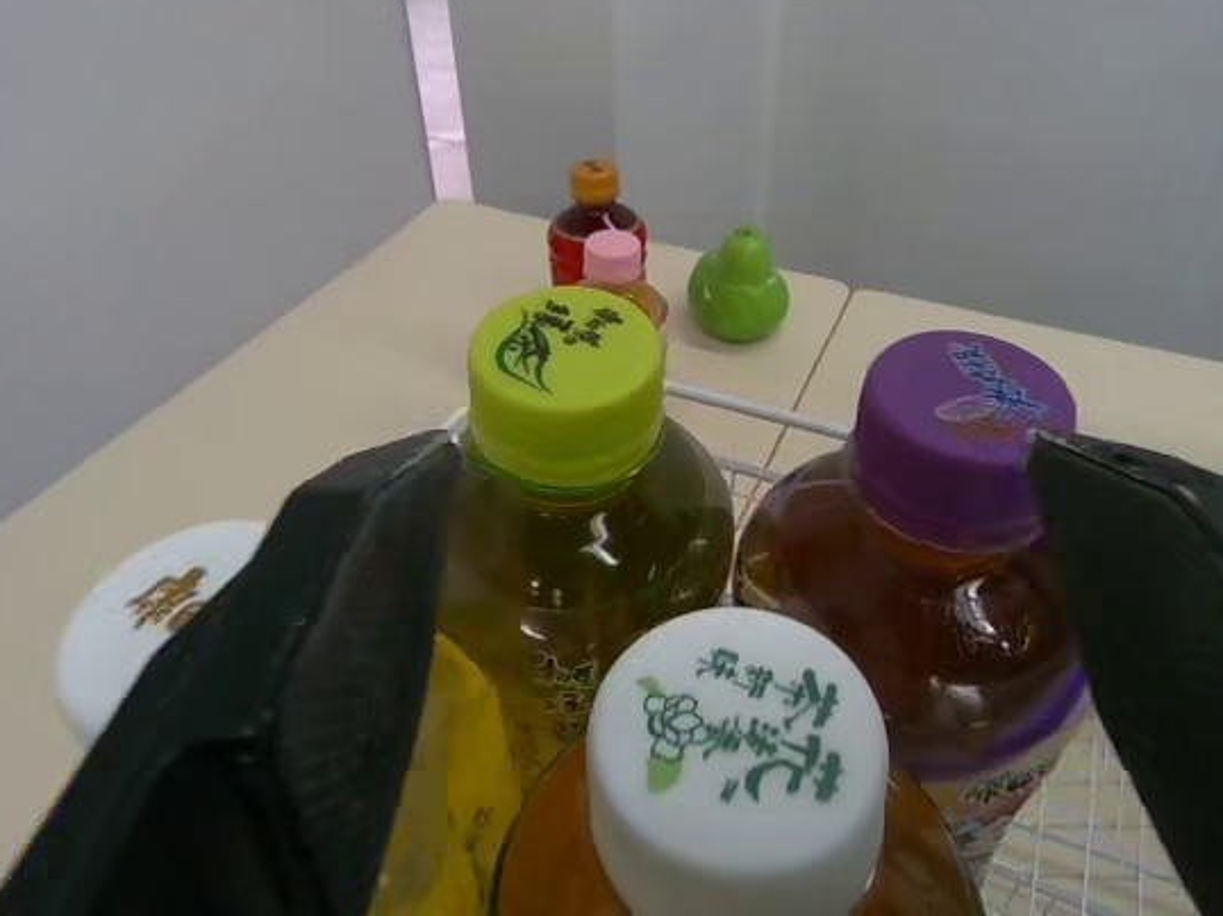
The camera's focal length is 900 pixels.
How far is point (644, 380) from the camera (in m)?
0.143
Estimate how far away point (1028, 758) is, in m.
0.150
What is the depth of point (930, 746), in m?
0.146
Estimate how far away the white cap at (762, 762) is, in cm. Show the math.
Actual span ≈ 2.9 cm
Edges: (587, 762), (887, 762)
Span in the image = 887 − 587 = 300 px
Distance = focal length × actual span ÷ span in the image = 900 × 2.9 ÷ 300 = 8.7 cm
